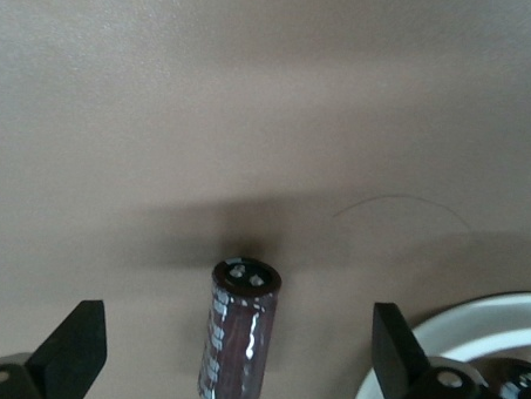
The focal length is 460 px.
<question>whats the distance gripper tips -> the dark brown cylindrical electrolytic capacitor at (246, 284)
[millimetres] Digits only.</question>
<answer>25</answer>
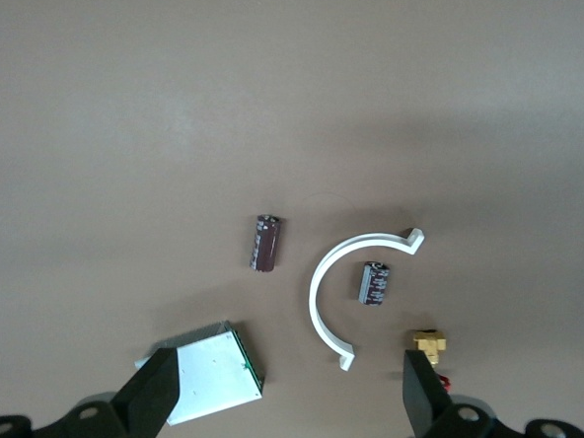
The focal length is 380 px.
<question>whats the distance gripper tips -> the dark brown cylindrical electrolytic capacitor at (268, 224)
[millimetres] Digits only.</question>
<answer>277</answer>
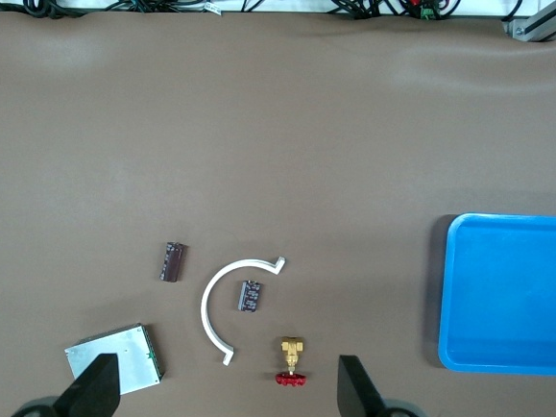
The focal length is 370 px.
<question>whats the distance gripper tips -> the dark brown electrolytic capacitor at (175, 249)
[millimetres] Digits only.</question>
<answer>446</answer>
